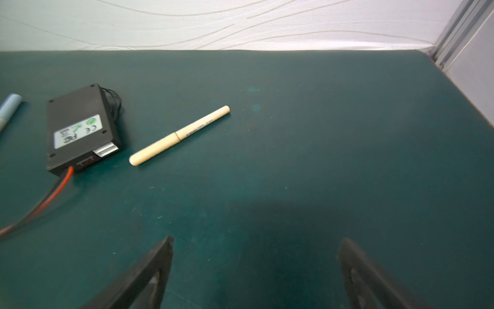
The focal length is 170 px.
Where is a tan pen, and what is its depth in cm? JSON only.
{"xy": [175, 137], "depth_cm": 22.3}
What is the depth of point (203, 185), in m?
0.191
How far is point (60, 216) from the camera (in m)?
0.181
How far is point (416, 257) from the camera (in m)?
0.141
